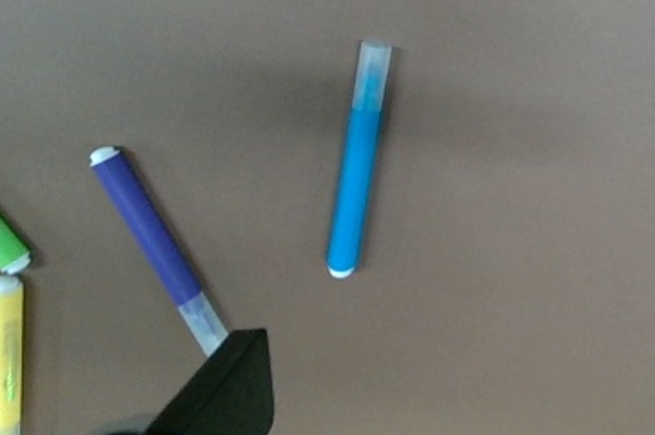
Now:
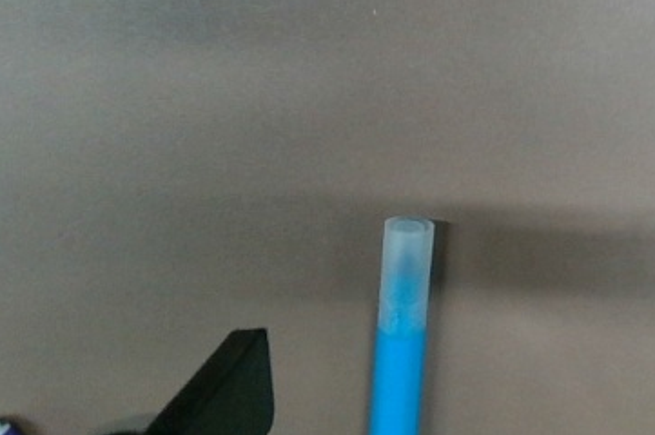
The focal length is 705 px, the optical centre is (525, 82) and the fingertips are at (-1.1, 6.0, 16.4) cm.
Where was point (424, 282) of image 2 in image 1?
[382, 82]
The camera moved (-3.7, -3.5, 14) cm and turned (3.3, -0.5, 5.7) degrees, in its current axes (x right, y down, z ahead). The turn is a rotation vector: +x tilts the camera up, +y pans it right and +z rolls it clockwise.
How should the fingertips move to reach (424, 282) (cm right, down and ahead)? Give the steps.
Same point in image 1: (382, 82)
Lens distortion: small
With the camera's turn undone = (382, 82) rotated by (-3.3, 0.5, -5.7) degrees = (391, 136)
Shift in y = 136 − 282 = -146 px
Pixels from centre = 136 − 82 = 54 px
Depth = (focal length × move down − pixels from centre × move ahead) / shift = (705 × (-3.5) − 54 × 14) / (-146) = (-2467.5 − 756) / (-146) = -3223.5 / (-146) = 22.1 cm
Right of the camera = (x − centre x) × depth / focal length = (424 − 525) × 22.1 / 705 = -3.2 cm
Down from the camera = (y − centre y) × depth / focal length = (282 − 82) × 22.1 / 705 = 6.3 cm
Offset = (right, down, depth) − fingertips = (-3.2, 6.3, 22.1) − (-1.1, 6.0, 16.4) = (-2.1, 0.3, 5.7) cm
Between the fingers? no
